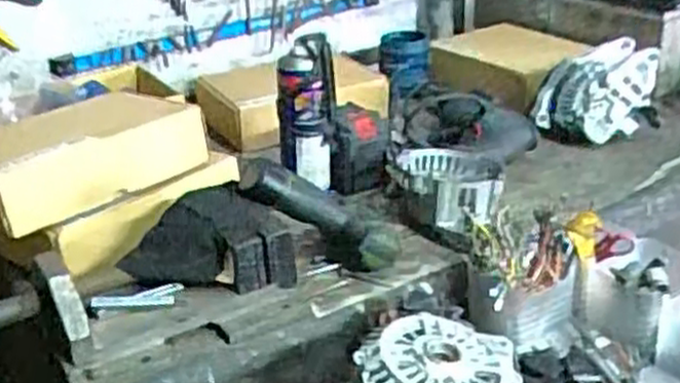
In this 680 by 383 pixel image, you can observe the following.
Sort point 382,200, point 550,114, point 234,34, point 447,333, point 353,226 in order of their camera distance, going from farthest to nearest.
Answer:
point 234,34
point 550,114
point 382,200
point 353,226
point 447,333

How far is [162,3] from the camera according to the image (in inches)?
55.26

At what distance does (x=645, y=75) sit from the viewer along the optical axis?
1.255 metres

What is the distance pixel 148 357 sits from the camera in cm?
81.2

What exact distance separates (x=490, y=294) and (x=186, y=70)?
797 millimetres

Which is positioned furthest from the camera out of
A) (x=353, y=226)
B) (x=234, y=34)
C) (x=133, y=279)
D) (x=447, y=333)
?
(x=234, y=34)

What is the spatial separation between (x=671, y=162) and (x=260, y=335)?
27.02 inches

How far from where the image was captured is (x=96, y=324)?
2.702 ft

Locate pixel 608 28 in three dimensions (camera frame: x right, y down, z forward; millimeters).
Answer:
(501, -305, 1562)

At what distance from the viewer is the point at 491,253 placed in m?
0.904

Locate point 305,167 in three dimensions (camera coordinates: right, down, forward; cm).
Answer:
(-4.8, -3.2, 113.0)

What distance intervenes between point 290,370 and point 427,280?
19.5 cm

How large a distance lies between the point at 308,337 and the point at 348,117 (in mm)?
362

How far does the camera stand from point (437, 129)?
49.02 inches

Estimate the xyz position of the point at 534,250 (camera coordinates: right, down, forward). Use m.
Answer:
(0.223, 0.067, 0.954)

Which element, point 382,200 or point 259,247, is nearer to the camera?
point 259,247

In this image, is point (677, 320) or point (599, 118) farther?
point (599, 118)

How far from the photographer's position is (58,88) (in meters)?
1.234

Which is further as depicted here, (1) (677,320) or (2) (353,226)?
(2) (353,226)

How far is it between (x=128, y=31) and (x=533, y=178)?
0.712 meters

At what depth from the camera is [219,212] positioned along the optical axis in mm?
876

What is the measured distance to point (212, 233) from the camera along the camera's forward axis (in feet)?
2.835

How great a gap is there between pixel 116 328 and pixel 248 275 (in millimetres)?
146
